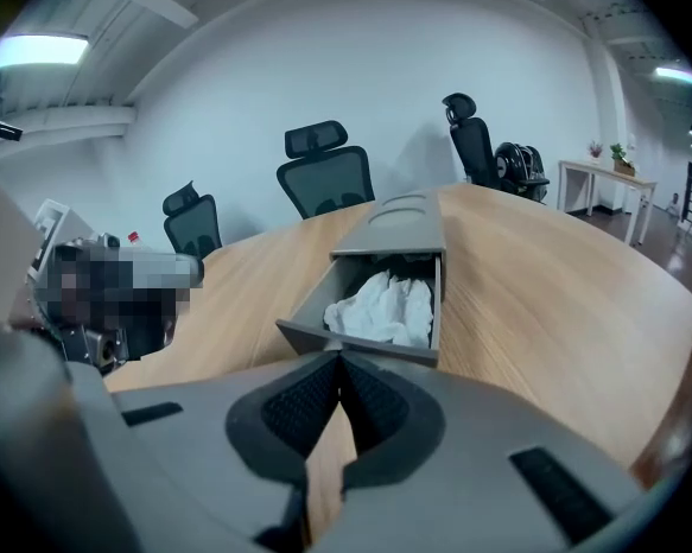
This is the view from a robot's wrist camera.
Prompt: Going by depth from the camera, is the point at (451, 239) the nearer one relative to the point at (366, 165)? (Y/N)
Response: Y

Prompt: Give me the range from the camera to the point at (242, 302).
Response: 29 cm

Prompt: Pick the nearer of the point at (245, 272) and the point at (271, 142).
Response: The point at (245, 272)

Prompt: Compare the depth of the point at (354, 142) and the point at (471, 231). Which is farther?
Response: The point at (354, 142)

